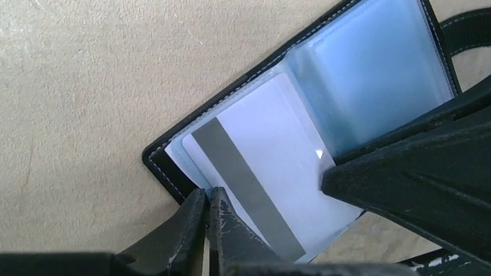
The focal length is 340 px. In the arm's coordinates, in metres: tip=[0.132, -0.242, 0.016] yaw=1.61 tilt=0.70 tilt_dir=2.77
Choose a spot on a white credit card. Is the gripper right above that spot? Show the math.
White credit card: pixel (261, 149)
Spot straight below the gripper: (204, 190)
Gap right in the picture ~ 0.023 m
Gap up in the picture ~ 0.019 m
Picture right, in the arm's axes = (cos(yaw), sin(yaw)) = (cos(1.61), sin(1.61)) = (-0.039, 0.999)
Picture up, in the arm's axes = (-sin(yaw), cos(yaw)) = (-0.999, -0.039)
Move = gap right * picture right + gap up * picture up = 0.023 * (-0.039, 0.999) + 0.019 * (-0.999, -0.039) = (-0.020, 0.022) m
Goal = tip + move = (0.132, -0.242) + (-0.020, 0.022) = (0.112, -0.220) m
Distance to move = sqrt((-0.020)**2 + 0.022**2) = 0.030 m
Lined up (within 0.02 m)? 0.030 >= 0.02, so no
